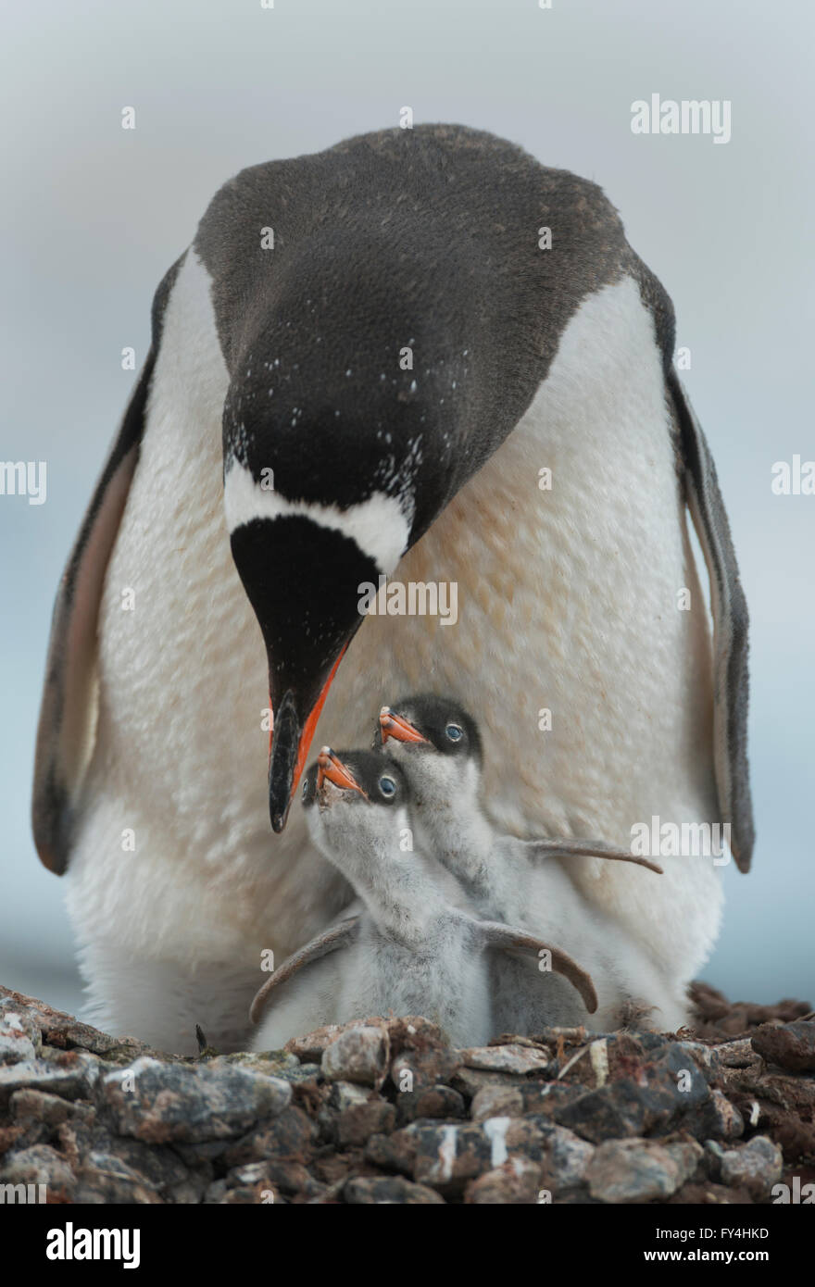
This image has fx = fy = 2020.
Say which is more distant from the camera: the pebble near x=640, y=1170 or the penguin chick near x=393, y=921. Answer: the penguin chick
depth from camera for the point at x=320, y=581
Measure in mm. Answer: 696 millimetres
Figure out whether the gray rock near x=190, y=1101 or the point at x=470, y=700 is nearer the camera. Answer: the gray rock near x=190, y=1101
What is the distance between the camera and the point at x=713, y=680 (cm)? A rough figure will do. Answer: 91 centimetres
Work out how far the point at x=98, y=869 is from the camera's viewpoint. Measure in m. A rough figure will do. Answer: 0.94 metres
